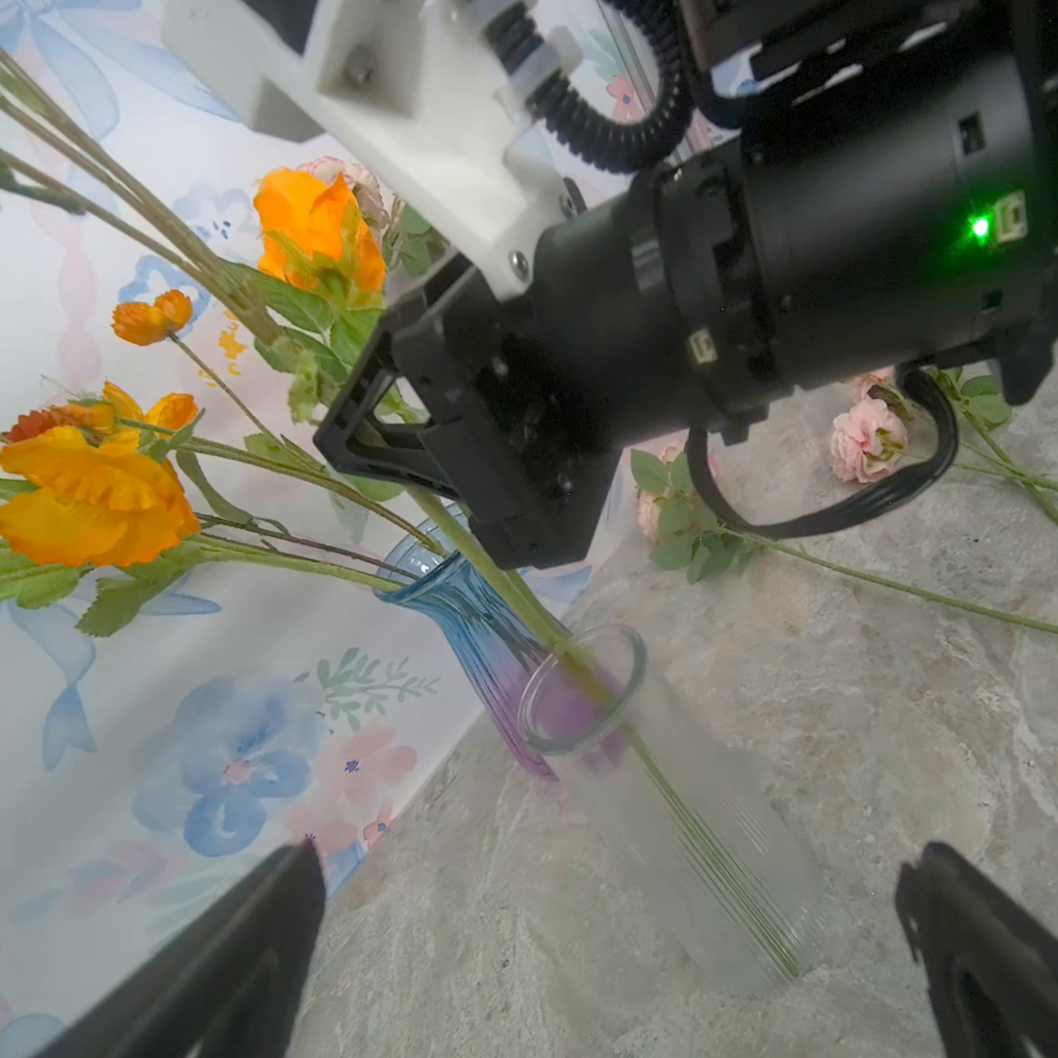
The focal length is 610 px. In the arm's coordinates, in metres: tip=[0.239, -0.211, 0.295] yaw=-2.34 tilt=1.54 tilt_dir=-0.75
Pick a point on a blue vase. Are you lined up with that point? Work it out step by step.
Blue vase: pixel (473, 646)
Going straight down, the gripper lands: below the image
Gap right in the image ≈ -0.193 m
Gap up in the image ≈ 0.307 m
Image right, in the arm's axes = (cos(yaw), sin(yaw)) = (cos(-2.34), sin(-2.34)) = (-0.696, -0.718)
Image up, in the arm's axes = (-sin(yaw), cos(yaw)) = (0.718, -0.696)
Move = gap right × image right + gap up × image up = -0.193 × (-0.696, -0.718) + 0.307 × (0.718, -0.696) = (0.355, -0.075) m
Target = tip + move = (0.239, -0.211) + (0.355, -0.075) = (0.594, -0.286) m
Length of the move = √(0.355² + (-0.075)²) = 0.363 m
Lined up (within 0.02 m)? 0.363 ≥ 0.02, so no
